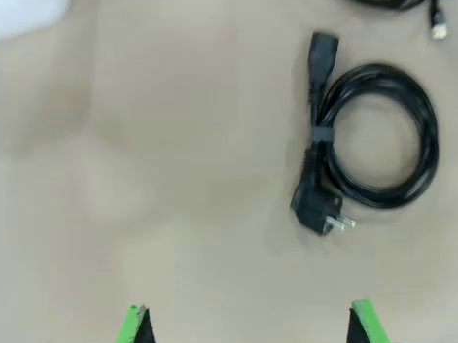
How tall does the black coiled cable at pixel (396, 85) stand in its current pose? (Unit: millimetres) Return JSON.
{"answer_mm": 20}
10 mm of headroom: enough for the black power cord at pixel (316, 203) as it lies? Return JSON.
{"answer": false}
